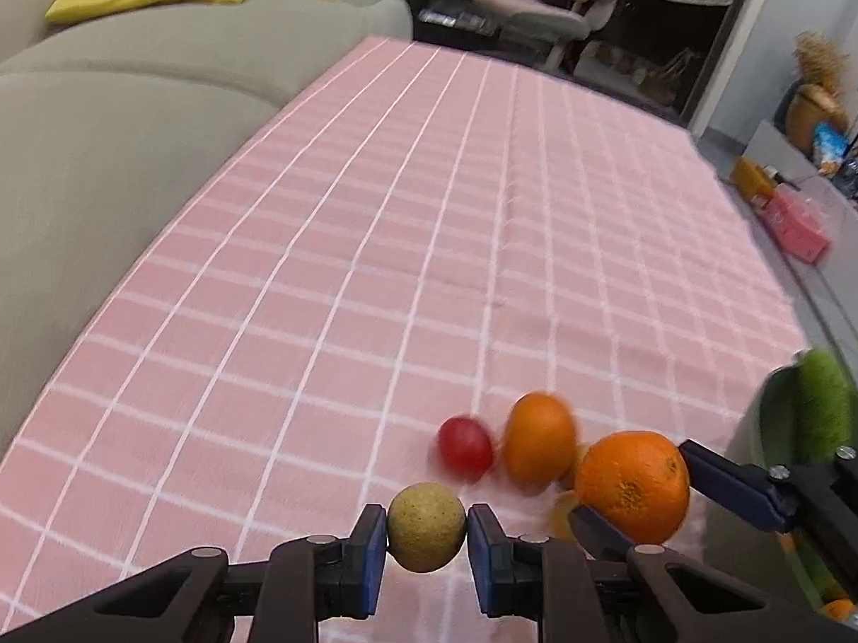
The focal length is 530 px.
How far from the camera would you say the yellow-green round fruit at column 424, row 515 is? -> 139 mm
Tell me the distance from the viewpoint to the red tomato at column 463, row 438. -> 250 mm
Before the grasp: does the red tomato at column 463, row 438 fit within a 20 mm grip aperture? (Y/N) -> N
Guess how far the pink cloth at column 443, row 234 is from the lens. -> 394 mm
